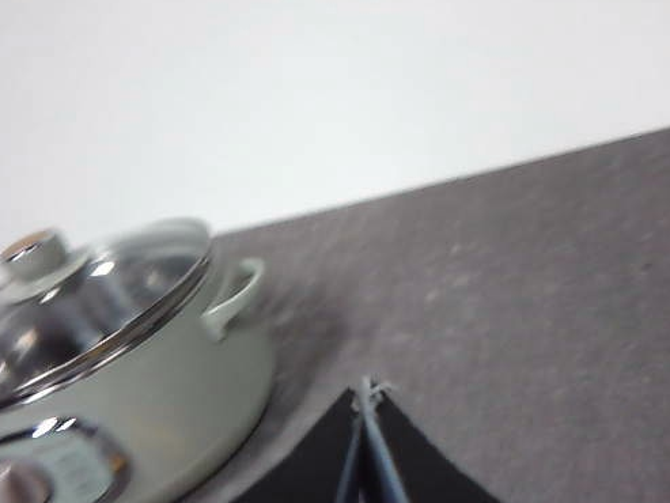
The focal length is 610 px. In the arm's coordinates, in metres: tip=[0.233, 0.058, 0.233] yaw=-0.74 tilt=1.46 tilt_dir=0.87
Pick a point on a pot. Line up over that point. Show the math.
Pot: at (106, 379)
Spot straight below the gripper: below the picture
Error right in the picture ≈ -0.188 m
Error up in the picture ≈ 0.190 m
Picture right, in the arm's axes = (cos(yaw), sin(yaw)) = (cos(-0.74), sin(-0.74)) = (0.738, -0.674)
Picture up, in the arm's axes = (-sin(yaw), cos(yaw)) = (0.674, 0.738)
Move = error right × picture right + error up × picture up = -0.188 × (0.738, -0.674) + 0.190 × (0.674, 0.738) = (-0.011, 0.267) m
Target = tip + move = (0.233, 0.058) + (-0.011, 0.267) = (0.222, 0.325) m
Distance to move = √((-0.011)² + 0.267²) = 0.267 m
Already lined up (within 0.02 m)? 0.267 ≥ 0.02, so no
